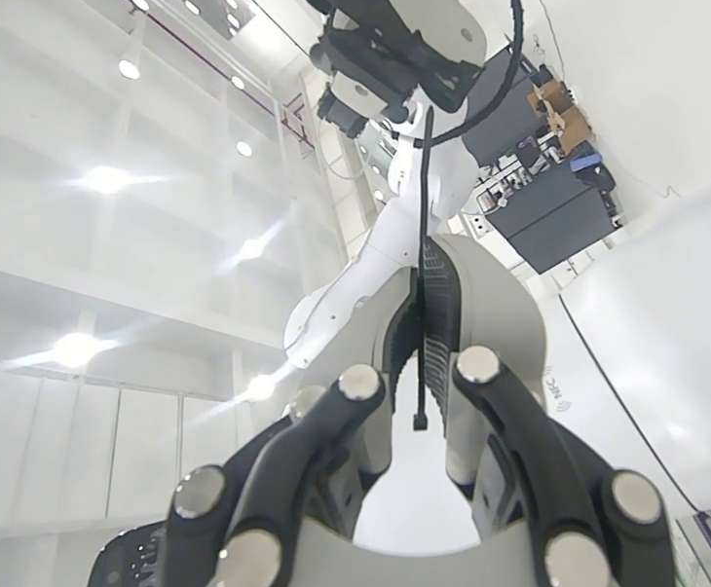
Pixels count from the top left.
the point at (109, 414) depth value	459 cm.
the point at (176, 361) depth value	515 cm.
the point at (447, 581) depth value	6 cm.
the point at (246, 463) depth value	8 cm.
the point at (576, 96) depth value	355 cm.
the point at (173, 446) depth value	478 cm.
